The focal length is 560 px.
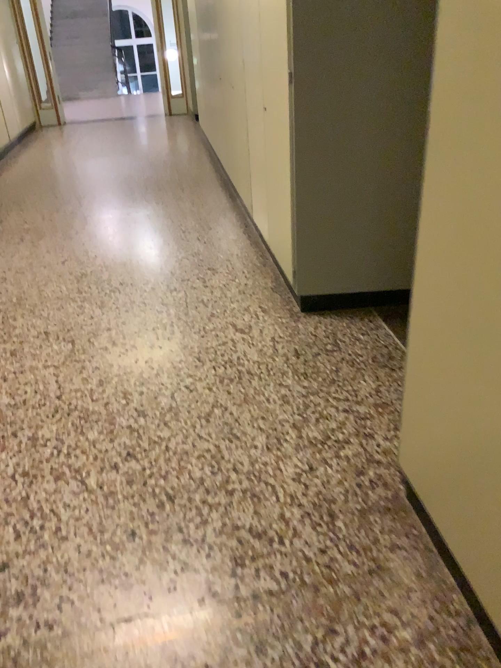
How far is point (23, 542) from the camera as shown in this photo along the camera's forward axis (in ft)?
5.69

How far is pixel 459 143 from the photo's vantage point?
1109 millimetres

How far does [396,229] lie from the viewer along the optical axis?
2.77 metres

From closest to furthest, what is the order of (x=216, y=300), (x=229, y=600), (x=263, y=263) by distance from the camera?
(x=229, y=600)
(x=216, y=300)
(x=263, y=263)

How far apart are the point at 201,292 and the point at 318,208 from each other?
2.97ft

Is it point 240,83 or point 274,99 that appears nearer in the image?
point 274,99

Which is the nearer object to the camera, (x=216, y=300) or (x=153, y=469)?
(x=153, y=469)

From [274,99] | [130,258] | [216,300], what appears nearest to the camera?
[274,99]

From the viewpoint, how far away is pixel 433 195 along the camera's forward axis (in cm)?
127

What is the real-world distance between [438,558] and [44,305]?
98.8 inches

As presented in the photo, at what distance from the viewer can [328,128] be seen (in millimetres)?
2523

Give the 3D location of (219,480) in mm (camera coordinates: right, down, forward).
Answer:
(-104, 527, 1908)

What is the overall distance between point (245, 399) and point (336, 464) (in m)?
0.52

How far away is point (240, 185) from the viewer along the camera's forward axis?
15.0 ft

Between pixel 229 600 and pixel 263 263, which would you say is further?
pixel 263 263

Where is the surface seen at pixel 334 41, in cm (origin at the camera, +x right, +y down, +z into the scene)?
(36, -121, 236)

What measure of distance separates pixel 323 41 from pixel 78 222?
9.25 ft

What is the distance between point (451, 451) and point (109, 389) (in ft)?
5.10

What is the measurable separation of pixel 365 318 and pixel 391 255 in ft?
1.13

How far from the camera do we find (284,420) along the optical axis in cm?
217

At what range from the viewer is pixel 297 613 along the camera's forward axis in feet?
4.79

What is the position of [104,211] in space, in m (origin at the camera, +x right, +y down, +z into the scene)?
(-1.25, -0.99, 4.77)

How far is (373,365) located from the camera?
2.47m
